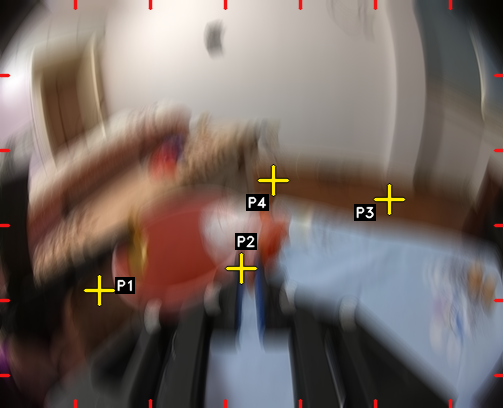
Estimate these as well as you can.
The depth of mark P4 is 150.8 centimeters.
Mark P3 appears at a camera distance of 116.2 centimeters.
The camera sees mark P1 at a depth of 27.9 centimeters.
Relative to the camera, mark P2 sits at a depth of 10.5 centimeters.
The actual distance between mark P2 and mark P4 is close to 144.5 centimeters.
